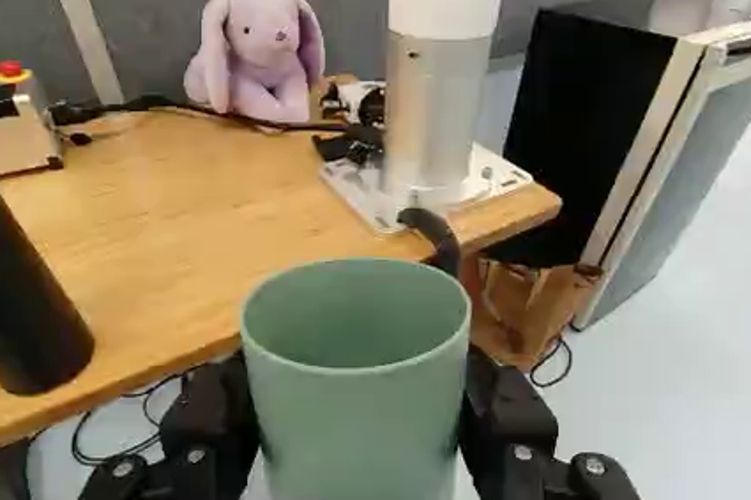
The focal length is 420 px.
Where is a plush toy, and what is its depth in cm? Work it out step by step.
Position in the image: (258, 59)
Endpoints: (202, 33), (321, 67)
Size in the image = √((321 − 202)² + (67 − 33)²) = 124 px
Actual size ≈ 19.2 cm
Distance from the camera = focal length × actual size ÷ size in the image = 420 × 19.2 ÷ 124 = 65.0 cm
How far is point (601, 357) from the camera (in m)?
1.235
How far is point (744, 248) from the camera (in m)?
1.643
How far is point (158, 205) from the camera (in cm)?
54.2
